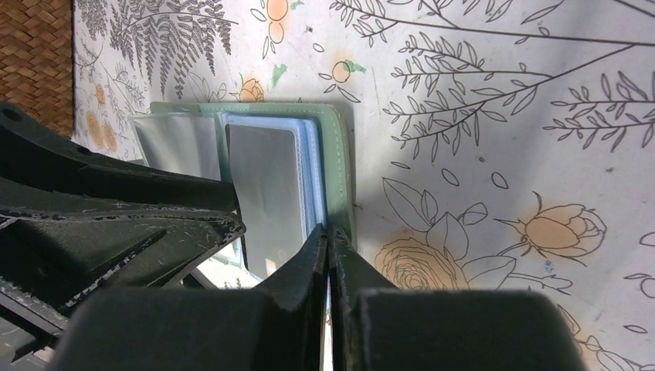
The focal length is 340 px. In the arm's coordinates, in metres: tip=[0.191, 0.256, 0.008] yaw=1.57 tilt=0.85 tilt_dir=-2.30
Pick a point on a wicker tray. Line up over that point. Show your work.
Wicker tray: pixel (35, 21)
Spot straight below the gripper: (336, 226)
Gap right in the image ≈ -0.291 m
Gap up in the image ≈ 0.107 m
Image right, in the arm's axes = (cos(yaw), sin(yaw)) = (cos(1.57), sin(1.57)) = (0.001, 1.000)
Image up, in the arm's axes = (-sin(yaw), cos(yaw)) = (-1.000, 0.001)
Move = gap right × image right + gap up × image up = -0.291 × (0.001, 1.000) + 0.107 × (-1.000, 0.001) = (-0.107, -0.291) m
Goal = tip + move = (0.191, 0.256) + (-0.107, -0.291) = (0.084, -0.035) m
Length of the move = √((-0.107)² + (-0.291)²) = 0.310 m
Lined up already (within 0.02 m)? 0.310 ≥ 0.02, so no
